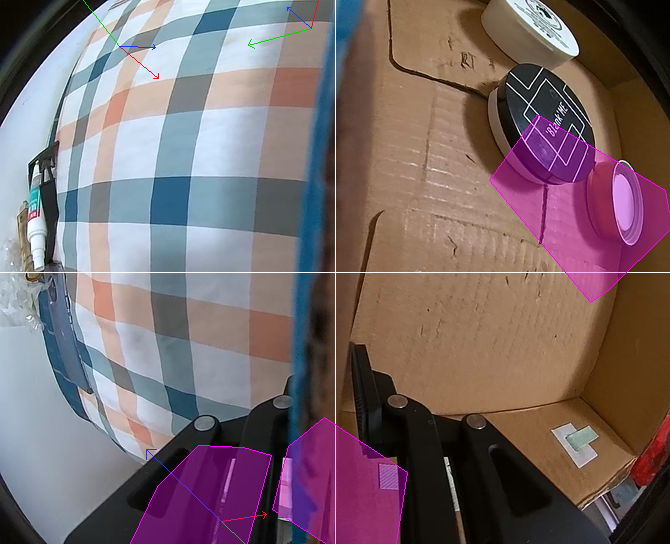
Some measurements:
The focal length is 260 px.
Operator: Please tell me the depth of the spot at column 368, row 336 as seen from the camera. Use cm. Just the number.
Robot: 13.5
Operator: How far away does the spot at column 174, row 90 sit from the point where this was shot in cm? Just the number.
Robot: 10.6
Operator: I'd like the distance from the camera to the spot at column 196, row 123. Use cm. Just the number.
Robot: 11.4
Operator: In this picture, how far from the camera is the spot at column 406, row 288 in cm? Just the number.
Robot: 13.0
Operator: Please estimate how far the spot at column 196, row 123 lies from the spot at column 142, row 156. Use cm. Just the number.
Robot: 4.5
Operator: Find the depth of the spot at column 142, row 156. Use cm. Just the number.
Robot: 11.6
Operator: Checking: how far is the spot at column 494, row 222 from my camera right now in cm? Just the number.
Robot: 12.0
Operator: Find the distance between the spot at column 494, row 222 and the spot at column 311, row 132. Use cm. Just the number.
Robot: 11.0
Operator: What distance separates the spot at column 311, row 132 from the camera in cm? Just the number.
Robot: 11.6
